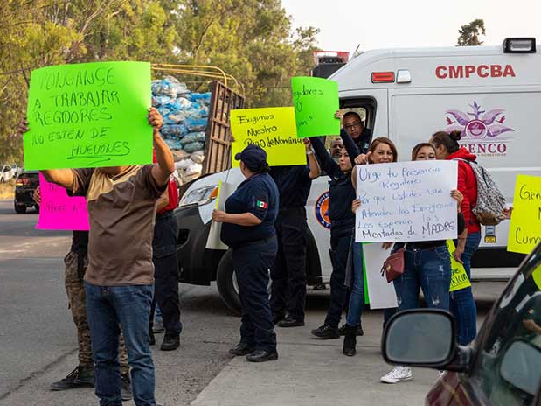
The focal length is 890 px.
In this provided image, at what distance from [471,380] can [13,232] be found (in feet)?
61.1

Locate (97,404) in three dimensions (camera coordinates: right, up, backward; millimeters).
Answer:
(-1104, -1285, -5694)

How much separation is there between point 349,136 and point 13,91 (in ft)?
159

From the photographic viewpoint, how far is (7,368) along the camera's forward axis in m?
6.68

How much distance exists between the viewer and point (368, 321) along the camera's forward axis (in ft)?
29.3

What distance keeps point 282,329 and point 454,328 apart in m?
6.19

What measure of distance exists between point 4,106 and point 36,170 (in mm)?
52252

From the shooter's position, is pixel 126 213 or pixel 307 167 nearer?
pixel 126 213

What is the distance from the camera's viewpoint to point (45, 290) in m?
10.6

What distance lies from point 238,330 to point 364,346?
1361mm

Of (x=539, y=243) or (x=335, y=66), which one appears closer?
(x=539, y=243)

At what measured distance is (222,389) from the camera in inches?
238

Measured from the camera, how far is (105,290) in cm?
467

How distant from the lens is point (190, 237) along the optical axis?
901 cm

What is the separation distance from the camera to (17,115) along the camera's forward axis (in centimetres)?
5441

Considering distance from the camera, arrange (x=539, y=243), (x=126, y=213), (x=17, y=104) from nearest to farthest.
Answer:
1. (x=539, y=243)
2. (x=126, y=213)
3. (x=17, y=104)

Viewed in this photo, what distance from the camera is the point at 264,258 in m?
6.92

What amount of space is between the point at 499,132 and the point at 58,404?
5.00m

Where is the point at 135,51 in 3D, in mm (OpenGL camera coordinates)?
(-8047, 9008, -53062)

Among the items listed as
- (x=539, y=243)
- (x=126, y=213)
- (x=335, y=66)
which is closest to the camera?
(x=539, y=243)

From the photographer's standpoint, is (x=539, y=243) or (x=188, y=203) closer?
(x=539, y=243)

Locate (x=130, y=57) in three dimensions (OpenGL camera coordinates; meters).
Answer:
(-8.03, 8.35, -51.28)

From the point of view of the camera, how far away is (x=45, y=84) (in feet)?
15.9
